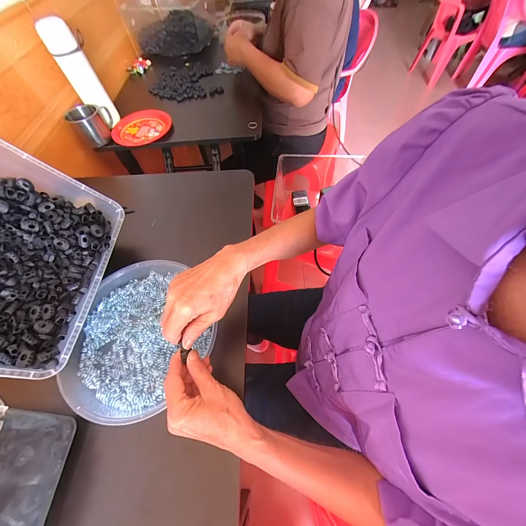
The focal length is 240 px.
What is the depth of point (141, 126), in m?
0.684
